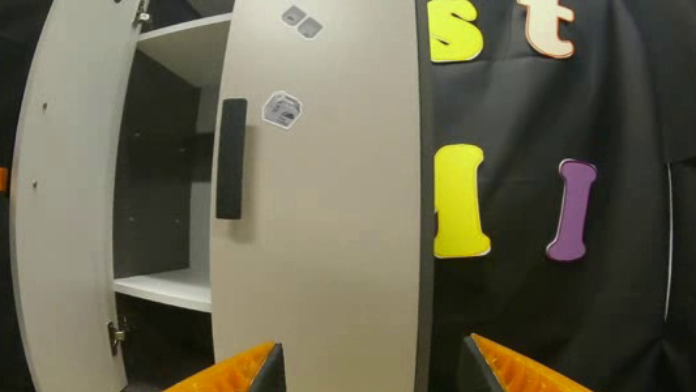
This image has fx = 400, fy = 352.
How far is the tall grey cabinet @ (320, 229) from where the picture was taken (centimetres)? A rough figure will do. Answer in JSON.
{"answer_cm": 41}
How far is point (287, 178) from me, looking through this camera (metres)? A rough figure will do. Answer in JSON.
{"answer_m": 0.42}
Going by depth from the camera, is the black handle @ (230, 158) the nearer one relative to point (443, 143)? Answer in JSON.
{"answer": true}
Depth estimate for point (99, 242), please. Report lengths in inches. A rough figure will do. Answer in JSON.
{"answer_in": 22}
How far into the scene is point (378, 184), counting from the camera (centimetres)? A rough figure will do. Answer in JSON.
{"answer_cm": 40}
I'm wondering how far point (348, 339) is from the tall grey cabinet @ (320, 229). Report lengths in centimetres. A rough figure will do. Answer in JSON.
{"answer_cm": 14}
